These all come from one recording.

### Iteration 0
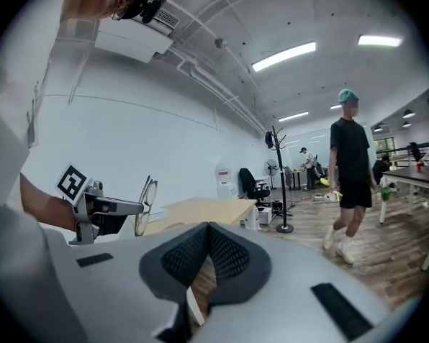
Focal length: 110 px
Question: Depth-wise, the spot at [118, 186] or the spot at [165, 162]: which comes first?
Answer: the spot at [118, 186]

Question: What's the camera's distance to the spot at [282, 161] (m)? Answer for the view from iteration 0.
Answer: 4.63 m

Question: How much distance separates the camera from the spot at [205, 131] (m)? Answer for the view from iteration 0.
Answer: 2.15 m


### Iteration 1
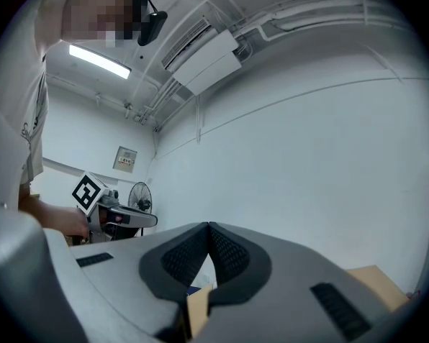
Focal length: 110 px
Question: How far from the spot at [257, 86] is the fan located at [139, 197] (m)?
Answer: 2.50 m

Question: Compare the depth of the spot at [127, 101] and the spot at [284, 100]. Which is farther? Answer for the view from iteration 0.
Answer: the spot at [284, 100]

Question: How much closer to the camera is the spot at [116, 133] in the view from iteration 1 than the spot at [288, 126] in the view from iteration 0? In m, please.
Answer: 2.40 m

